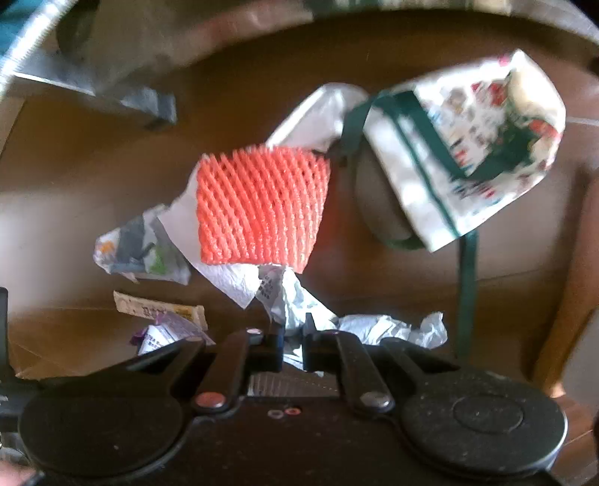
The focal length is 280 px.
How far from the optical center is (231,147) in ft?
0.789

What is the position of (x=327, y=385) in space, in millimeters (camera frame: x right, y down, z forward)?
(29, 117, 225)

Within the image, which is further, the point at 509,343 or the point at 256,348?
the point at 509,343

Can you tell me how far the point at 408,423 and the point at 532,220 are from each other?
23.7cm

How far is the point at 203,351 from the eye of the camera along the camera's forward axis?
0.274 ft

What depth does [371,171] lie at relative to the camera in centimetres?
20.4

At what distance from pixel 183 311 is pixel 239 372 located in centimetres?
23.4

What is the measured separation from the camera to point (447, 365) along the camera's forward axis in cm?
6.8

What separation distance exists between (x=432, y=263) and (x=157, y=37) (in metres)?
0.274

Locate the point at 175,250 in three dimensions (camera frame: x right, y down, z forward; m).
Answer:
(-0.114, -0.002, 0.251)

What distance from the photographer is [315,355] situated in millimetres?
95

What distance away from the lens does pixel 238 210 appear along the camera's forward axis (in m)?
0.176

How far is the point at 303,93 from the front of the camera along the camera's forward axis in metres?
0.215

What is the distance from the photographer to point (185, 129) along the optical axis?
251mm

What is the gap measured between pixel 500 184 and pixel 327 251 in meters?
0.150

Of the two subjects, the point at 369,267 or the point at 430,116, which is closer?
the point at 430,116

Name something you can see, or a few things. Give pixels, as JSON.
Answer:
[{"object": "flat white paper sheet", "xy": [228, 276]}, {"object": "orange foam mesh sleeve", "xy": [261, 206]}, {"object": "long beige snack-stick wrapper", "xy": [161, 310]}]

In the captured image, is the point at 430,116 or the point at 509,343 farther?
the point at 509,343
